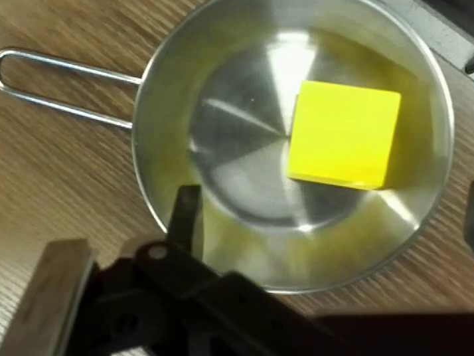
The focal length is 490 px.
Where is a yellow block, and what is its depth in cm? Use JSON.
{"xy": [344, 133], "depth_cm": 20.3}
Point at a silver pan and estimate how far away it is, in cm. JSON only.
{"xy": [243, 168], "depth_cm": 23.5}
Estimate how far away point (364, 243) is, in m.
0.225
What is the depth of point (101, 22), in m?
0.232
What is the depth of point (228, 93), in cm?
23.1
